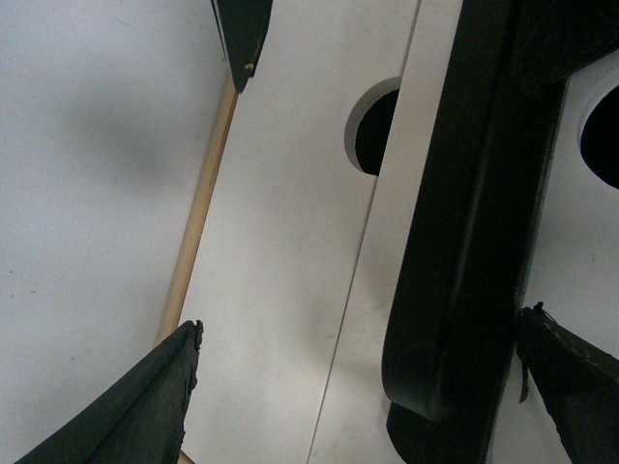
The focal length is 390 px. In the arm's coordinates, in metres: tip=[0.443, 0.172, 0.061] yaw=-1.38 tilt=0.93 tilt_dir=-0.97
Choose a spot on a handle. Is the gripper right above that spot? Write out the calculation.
Handle: pixel (445, 320)
Where the gripper would land: (340, 322)
Gap right in the image ≈ 0.004 m
Gap up in the image ≈ 0.006 m
Image right, in the arm's axes = (cos(yaw), sin(yaw)) = (cos(-1.38), sin(-1.38)) = (0.190, -0.982)
Image up, in the arm's axes = (-sin(yaw), cos(yaw)) = (0.982, 0.190)
Move = gap right * image right + gap up * image up = 0.004 * (0.190, -0.982) + 0.006 * (0.982, 0.190) = (0.007, -0.003) m
Target = tip + move = (0.443, 0.172) + (0.007, -0.003) = (0.450, 0.169) m
Length of the move = sqrt(0.007^2 + (-0.003)^2) = 0.008 m
Lined up (within 0.02 m)? 0.008 < 0.02, so yes
